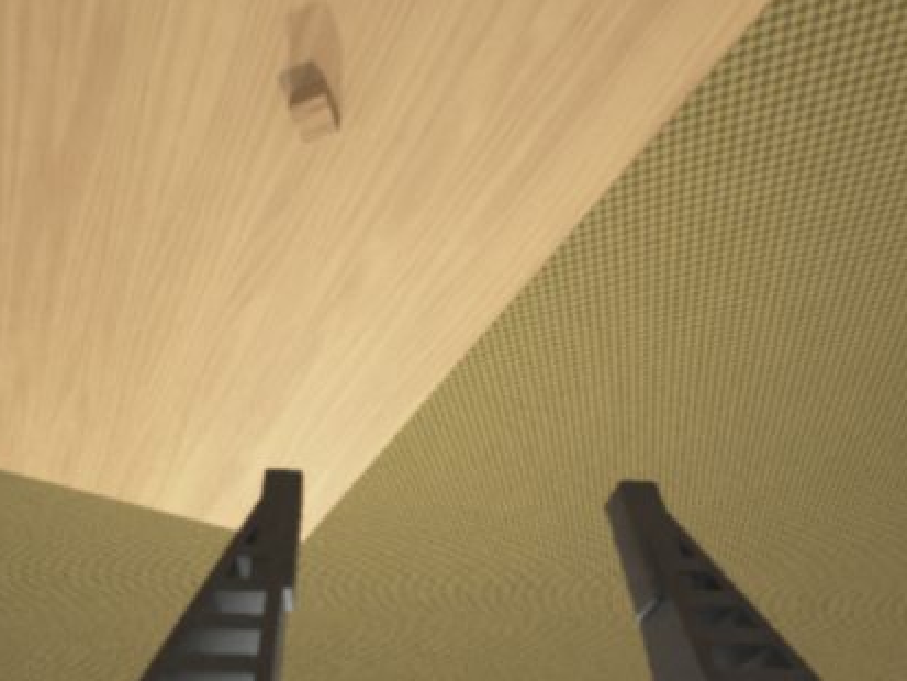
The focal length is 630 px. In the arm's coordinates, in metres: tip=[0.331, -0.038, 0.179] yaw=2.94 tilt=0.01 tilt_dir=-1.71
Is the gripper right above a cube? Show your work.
Cube: pixel (315, 110)
Going straight down, the gripper lands at: (409, 48)
Offset right in the picture ≈ -0.049 m
Offset up in the picture ≈ -0.025 m
Picture right, in the arm's axes = (cos(yaw), sin(yaw)) = (cos(2.94), sin(2.94)) = (-0.980, 0.200)
Picture up, in the arm's axes = (-sin(yaw), cos(yaw)) = (-0.200, -0.980)
Move = offset right · picture right + offset up · picture up = -0.049 · (-0.980, 0.200) + (-0.025) · (-0.200, -0.980) = (0.053, 0.015) m
New position = tip + move = (0.331, -0.038) + (0.053, 0.015) = (0.384, -0.023) m
Distance to move = √(0.053² + 0.015²) = 0.055 m
Lined up (within 0.02 m)? 0.055 ≥ 0.02, so no
